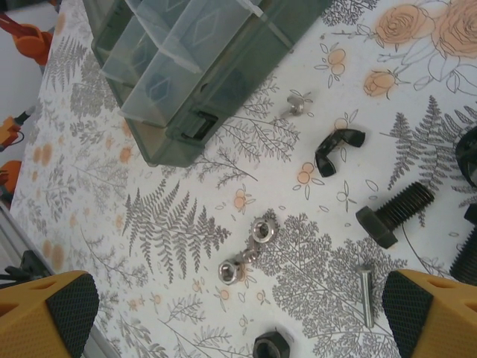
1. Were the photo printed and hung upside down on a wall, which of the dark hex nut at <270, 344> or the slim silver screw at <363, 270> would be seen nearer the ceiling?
the dark hex nut
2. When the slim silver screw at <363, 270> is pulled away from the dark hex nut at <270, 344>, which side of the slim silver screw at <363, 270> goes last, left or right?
left
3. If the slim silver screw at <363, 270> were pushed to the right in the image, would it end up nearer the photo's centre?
no
